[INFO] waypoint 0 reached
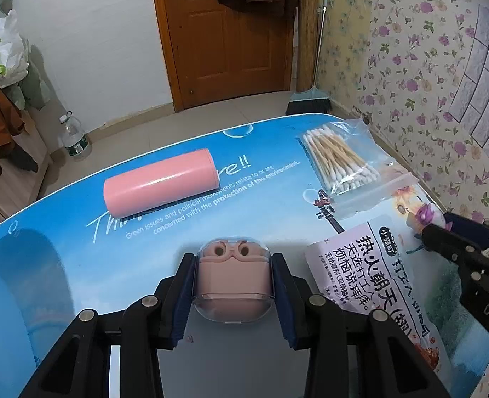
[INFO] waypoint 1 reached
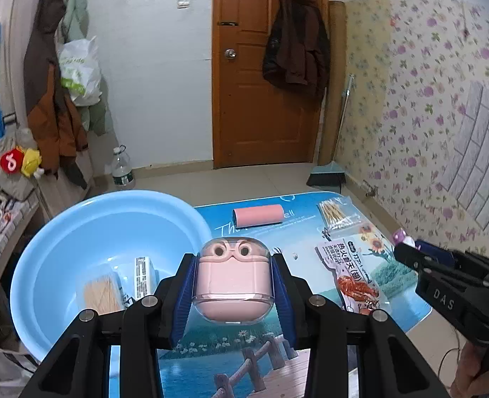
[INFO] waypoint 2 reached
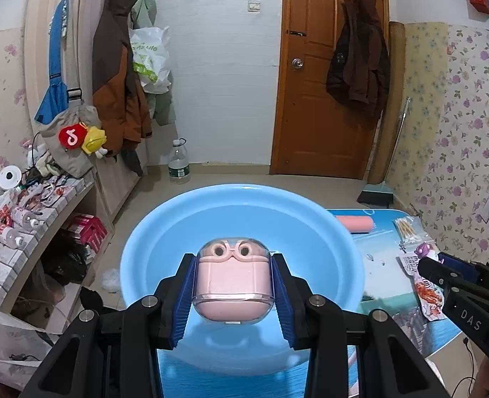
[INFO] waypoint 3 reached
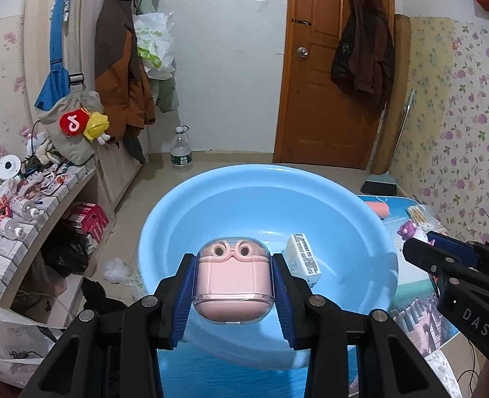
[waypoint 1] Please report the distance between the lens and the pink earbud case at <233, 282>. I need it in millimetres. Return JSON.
{"answer_mm": 95}
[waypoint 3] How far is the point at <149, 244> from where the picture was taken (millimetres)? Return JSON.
{"answer_mm": 175}
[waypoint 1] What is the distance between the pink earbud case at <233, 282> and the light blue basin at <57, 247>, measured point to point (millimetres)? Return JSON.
{"answer_mm": 279}
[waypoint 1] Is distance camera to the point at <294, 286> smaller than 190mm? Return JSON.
{"answer": true}
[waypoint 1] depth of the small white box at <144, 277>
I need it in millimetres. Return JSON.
{"answer_mm": 217}
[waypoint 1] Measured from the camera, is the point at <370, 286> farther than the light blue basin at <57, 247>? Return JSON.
{"answer": true}
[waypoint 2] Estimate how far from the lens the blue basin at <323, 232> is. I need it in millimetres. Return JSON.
{"answer_mm": 267}
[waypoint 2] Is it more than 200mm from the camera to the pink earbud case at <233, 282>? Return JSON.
{"answer": false}
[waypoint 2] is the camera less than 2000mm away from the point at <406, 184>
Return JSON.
{"answer": true}
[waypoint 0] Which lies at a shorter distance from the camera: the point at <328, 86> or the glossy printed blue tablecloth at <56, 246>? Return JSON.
{"answer": "glossy printed blue tablecloth at <56, 246>"}
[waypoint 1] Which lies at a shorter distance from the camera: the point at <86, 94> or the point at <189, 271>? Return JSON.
{"answer": "point at <189, 271>"}
